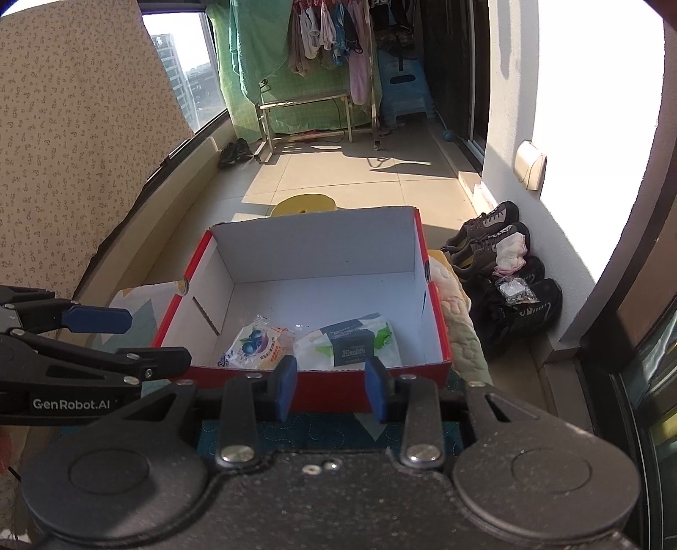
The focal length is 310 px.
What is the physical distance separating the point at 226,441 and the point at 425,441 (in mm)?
43

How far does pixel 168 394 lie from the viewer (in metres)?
0.077

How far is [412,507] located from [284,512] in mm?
21

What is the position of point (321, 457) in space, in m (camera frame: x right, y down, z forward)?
(-0.004, 0.033, 0.057)

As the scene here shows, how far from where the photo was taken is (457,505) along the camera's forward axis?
4.2 cm

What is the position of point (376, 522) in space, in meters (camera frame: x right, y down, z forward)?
(0.005, 0.037, 0.040)

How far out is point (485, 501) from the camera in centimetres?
4.1

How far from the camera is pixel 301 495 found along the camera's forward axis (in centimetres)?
4.6

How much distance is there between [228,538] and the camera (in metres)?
0.035

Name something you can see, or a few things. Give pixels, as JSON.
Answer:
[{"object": "blueberry snack packet", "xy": [256, 345]}, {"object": "dark label", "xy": [350, 345]}]

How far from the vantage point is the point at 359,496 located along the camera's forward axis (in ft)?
0.152

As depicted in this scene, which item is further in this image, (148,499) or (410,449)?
(410,449)

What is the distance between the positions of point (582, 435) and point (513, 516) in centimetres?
3.2

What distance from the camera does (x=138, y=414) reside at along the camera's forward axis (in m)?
0.066

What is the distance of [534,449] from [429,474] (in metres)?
0.024

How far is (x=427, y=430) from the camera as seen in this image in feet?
0.214
